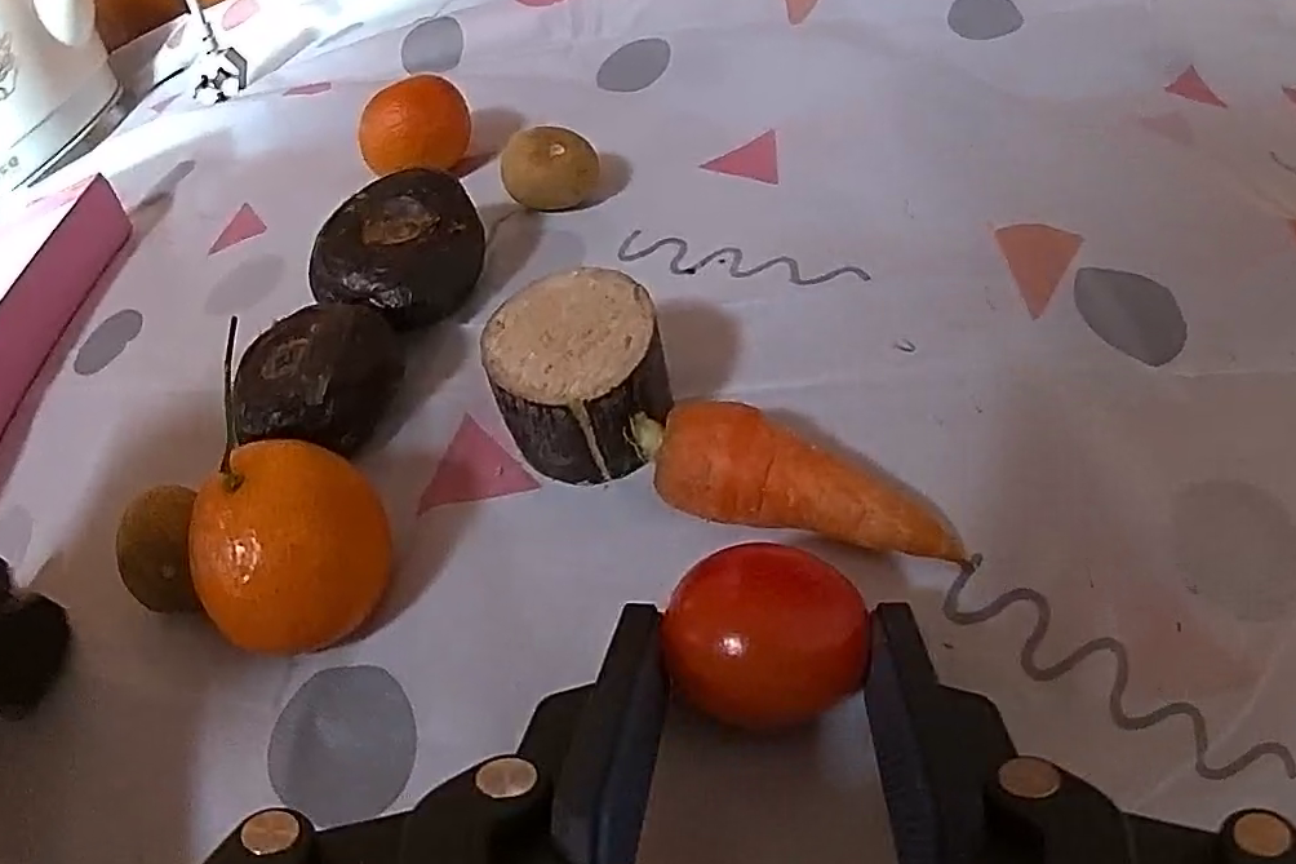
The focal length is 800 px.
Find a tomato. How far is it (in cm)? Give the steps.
Location: (763, 634)
Edges: (662, 636), (866, 636)
Apparent size = 866 − 662 = 204 px
Real size ≈ 3.0 cm
Depth = focal length × real size / apparent size = 800 × 3.0 / 204 = 11.8 cm
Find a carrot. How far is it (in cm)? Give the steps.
Location: (719, 460)
Edges: (638, 445), (912, 496)
Apparent size = √((912 − 638)² + (496 − 445)²) = 279 px
Real size ≈ 5.1 cm
Depth = focal length × real size / apparent size = 800 × 5.1 / 279 = 14.6 cm
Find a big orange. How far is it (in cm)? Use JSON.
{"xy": [418, 122], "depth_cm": 22.5}
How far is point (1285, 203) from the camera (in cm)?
20.2
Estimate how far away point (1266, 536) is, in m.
0.13
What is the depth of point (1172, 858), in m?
0.07
